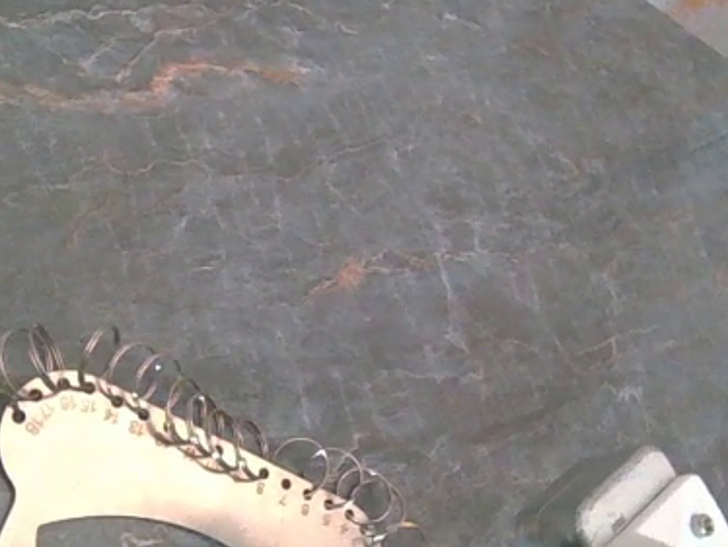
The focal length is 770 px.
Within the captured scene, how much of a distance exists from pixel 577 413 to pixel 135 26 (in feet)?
0.941

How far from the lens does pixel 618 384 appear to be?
0.446m

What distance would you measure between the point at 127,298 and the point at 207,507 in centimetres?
7.7

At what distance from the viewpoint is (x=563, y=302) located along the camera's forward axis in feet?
1.439

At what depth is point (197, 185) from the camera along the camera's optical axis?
0.302 m

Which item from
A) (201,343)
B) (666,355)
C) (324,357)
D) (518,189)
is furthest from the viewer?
(666,355)

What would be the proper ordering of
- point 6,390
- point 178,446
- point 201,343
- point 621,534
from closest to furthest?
point 621,534, point 6,390, point 178,446, point 201,343

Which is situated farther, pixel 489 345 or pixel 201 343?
pixel 489 345

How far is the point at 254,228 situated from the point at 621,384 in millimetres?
248

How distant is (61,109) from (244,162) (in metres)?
0.078

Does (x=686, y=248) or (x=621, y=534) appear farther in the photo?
(x=686, y=248)

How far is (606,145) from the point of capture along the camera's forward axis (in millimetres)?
541

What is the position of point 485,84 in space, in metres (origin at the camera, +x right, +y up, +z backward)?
(0.071, 0.112, -0.470)

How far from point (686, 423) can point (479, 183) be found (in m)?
0.200

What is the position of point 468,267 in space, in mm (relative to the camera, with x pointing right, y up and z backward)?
(52, 2, -394)

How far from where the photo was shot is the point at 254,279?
11.93 inches

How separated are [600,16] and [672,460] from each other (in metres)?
0.346

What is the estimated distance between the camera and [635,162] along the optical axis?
0.562 meters

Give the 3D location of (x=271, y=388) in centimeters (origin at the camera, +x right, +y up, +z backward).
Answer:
(-3.6, -4.4, -28.9)

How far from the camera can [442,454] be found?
0.335 m

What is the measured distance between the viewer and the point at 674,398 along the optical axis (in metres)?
0.481

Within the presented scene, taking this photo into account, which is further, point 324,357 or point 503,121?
point 503,121

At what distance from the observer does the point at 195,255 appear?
0.289m
